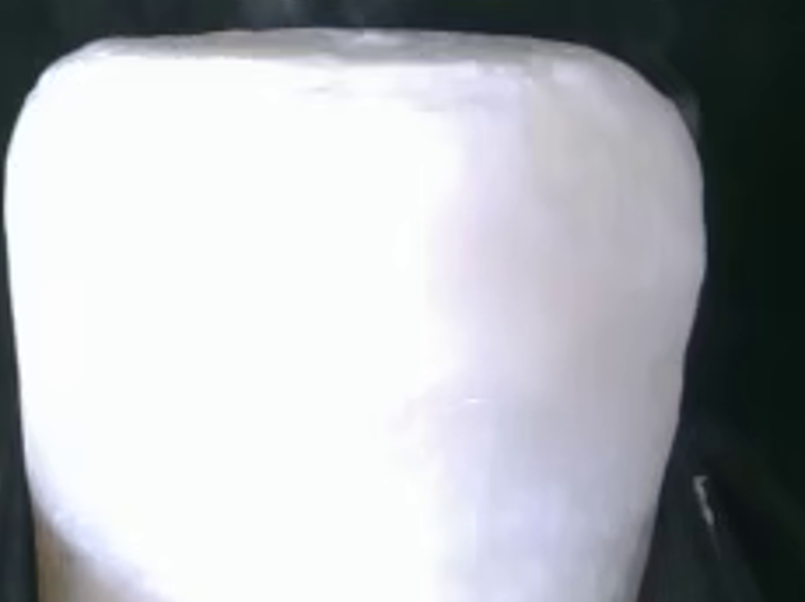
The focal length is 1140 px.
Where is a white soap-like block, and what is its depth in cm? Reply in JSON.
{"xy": [358, 229], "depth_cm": 10.0}
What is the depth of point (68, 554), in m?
0.119
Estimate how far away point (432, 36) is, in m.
0.096
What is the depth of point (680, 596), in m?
0.113
